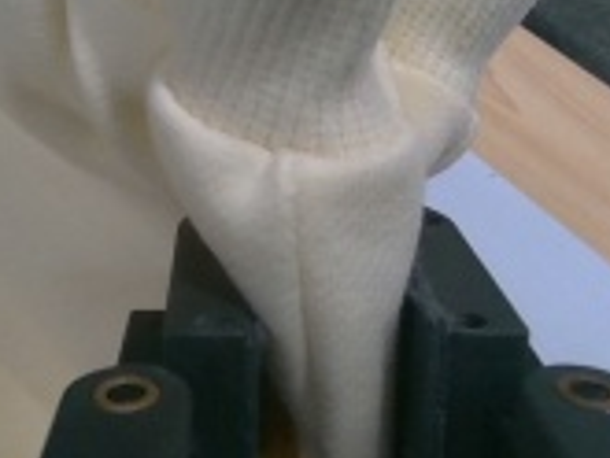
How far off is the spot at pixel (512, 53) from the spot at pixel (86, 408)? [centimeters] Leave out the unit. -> 34.1
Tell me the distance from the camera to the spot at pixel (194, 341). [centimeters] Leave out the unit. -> 7.5
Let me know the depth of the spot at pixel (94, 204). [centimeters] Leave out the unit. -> 10.8
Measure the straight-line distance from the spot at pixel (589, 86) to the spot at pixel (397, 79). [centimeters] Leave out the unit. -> 31.3
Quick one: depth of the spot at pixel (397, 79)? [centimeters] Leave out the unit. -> 8.1
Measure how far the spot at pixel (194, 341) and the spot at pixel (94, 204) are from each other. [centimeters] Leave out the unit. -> 4.1
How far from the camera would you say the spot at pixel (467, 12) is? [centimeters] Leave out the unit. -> 8.2
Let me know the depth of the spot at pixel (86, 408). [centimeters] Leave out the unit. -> 6.6
